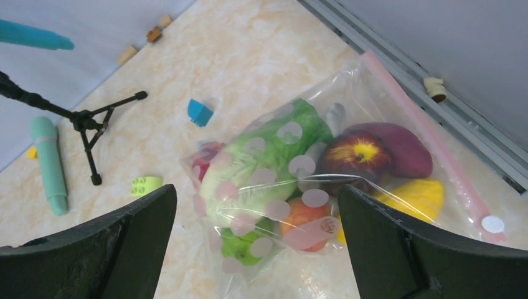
Q: The blue block at (x=198, y=112): how wide? Report lengths in centimeters. Number only.
A: 4.0
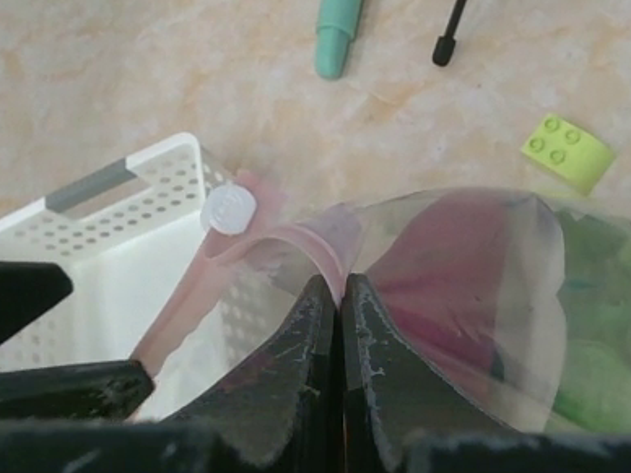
Q: The green block at (x=563, y=145): how wide? Report lengths in centimeters. Number only.
A: 3.3
